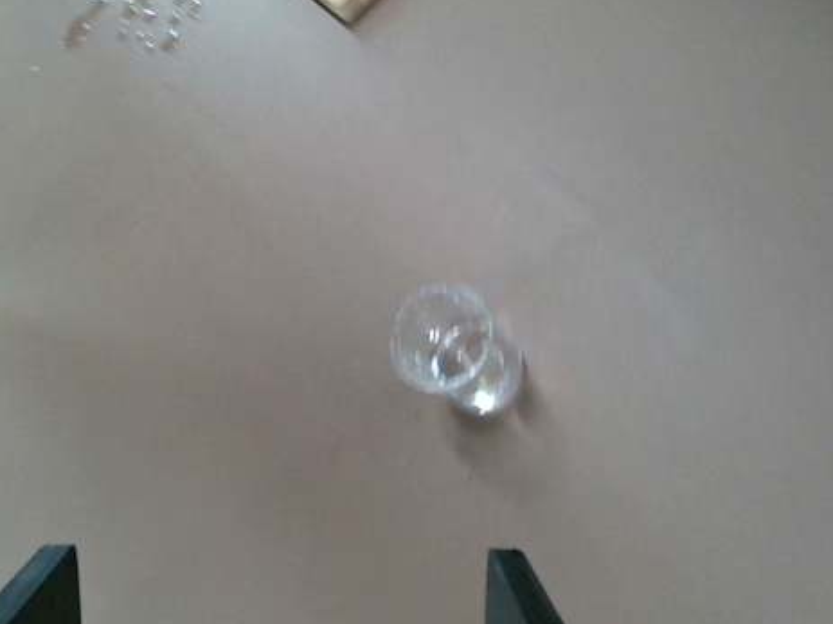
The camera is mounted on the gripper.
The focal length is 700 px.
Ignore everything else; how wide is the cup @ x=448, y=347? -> 5.4 centimetres.
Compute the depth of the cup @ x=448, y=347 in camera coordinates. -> 36.5 centimetres.
